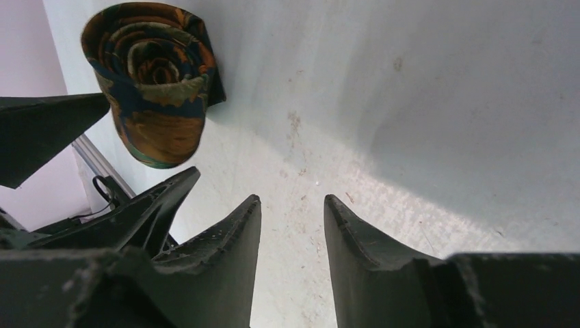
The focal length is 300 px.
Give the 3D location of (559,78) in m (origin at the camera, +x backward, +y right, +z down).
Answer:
(-0.095, 0.087, -0.028)

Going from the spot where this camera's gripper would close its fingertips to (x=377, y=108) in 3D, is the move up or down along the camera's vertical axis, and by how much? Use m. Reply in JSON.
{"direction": "up", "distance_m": 0.045}

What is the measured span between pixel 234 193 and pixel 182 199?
7.2 cm

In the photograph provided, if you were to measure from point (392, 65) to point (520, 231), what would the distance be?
8.6cm

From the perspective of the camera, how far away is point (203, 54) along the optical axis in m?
0.20

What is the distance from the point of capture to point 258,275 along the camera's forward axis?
0.911ft

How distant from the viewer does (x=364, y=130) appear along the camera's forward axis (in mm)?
149

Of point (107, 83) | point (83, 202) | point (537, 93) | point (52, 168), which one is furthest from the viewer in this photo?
point (83, 202)

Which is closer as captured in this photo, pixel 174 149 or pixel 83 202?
pixel 174 149

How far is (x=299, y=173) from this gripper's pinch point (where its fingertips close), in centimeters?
4.5

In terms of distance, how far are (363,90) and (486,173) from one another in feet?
0.21

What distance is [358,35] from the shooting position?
13.4 cm

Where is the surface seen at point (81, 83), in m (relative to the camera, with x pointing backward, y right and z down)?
(-0.444, -0.322, -0.124)

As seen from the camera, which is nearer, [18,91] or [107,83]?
[107,83]

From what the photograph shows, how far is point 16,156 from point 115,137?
0.27m

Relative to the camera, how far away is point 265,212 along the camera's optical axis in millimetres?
234

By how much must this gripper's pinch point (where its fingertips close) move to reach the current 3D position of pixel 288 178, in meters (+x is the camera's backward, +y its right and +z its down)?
(-0.051, -0.002, -0.008)

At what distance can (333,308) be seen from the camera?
0.715 ft

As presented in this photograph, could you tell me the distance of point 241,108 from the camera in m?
0.21

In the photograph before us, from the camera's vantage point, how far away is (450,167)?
0.13m

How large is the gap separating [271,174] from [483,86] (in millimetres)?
139

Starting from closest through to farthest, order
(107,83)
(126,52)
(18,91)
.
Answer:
(107,83)
(126,52)
(18,91)

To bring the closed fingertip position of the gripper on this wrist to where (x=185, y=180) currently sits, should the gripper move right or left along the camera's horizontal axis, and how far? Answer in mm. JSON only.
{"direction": "left", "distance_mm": 63}

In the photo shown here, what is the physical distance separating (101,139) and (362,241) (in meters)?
0.51

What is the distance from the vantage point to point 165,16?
20.1 cm

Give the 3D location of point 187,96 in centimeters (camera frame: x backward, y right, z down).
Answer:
(-17.6, -6.3, -4.1)

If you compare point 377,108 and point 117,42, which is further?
point 117,42
